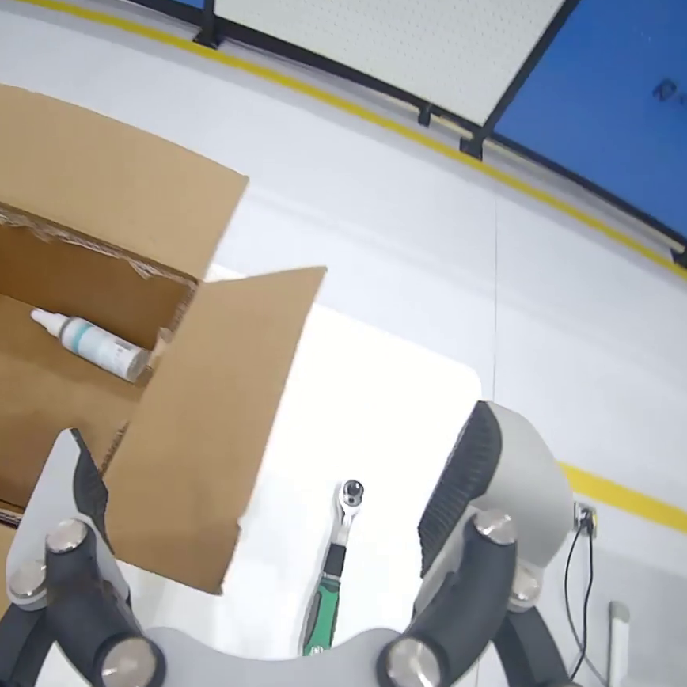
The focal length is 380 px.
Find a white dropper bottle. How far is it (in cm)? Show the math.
Location: (81, 336)
Endpoints: (31, 312), (143, 368)
Apparent size = sqrt((143 - 31)**2 + (368 - 312)**2) = 125 px
Real size ~ 14.2 cm
Depth = focal length * real size / apparent size = 380 * 14.2 / 125 = 43.2 cm
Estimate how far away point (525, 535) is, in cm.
7.6
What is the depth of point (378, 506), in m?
0.459
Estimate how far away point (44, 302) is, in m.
0.440
